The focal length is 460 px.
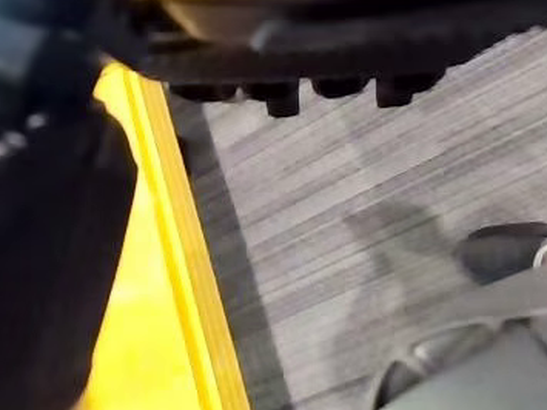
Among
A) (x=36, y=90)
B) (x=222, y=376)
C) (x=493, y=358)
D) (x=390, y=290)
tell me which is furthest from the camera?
(x=390, y=290)

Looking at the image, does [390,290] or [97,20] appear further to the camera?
[390,290]

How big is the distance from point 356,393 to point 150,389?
270 mm

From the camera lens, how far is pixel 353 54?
67mm

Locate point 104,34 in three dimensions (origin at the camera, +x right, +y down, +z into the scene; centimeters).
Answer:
(-2.1, -2.1, 5.7)

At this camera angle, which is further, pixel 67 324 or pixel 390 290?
pixel 390 290

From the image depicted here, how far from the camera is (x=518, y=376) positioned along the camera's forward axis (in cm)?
14.6

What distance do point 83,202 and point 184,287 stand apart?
448mm

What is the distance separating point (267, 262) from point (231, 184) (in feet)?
0.432

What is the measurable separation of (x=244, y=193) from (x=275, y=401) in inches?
11.46

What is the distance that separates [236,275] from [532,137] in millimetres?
426

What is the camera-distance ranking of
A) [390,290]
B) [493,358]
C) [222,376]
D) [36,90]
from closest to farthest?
[36,90] → [493,358] → [222,376] → [390,290]

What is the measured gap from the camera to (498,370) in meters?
0.153

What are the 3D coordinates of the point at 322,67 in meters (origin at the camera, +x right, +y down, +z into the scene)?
(0.008, -0.020, 0.069)

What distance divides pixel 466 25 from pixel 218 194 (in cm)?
66.9

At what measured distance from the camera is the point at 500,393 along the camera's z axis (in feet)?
0.469

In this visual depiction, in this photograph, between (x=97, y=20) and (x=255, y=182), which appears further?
(x=255, y=182)

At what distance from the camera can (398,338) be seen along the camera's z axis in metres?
0.600

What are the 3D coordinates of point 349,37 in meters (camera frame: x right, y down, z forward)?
(0.010, -0.022, 0.062)

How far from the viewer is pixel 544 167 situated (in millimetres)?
557

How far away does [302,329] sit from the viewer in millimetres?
650

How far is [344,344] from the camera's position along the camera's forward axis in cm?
62.7

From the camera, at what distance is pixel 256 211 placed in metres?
0.694
